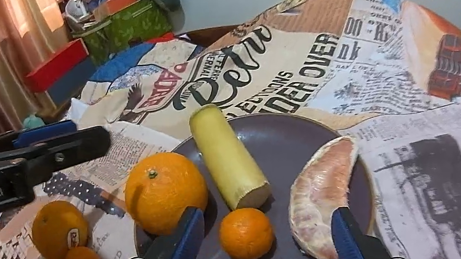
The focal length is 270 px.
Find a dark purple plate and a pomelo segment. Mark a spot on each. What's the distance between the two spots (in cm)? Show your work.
Dark purple plate: pixel (299, 138), depth ≈ 24.0 cm
Pomelo segment: pixel (322, 202), depth ≈ 17.5 cm
Gap across the image ≈ 4.6 cm
Depth gap = 24.0 - 17.5 = 6.5 cm
Straight-line distance = √(gap across the image² + depth gap²) = √(4.6² + 6.5²) = 8.0 cm
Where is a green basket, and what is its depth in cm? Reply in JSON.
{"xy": [124, 29], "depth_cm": 123.3}
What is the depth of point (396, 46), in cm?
40.6
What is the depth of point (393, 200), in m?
0.187
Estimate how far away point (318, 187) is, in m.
0.183
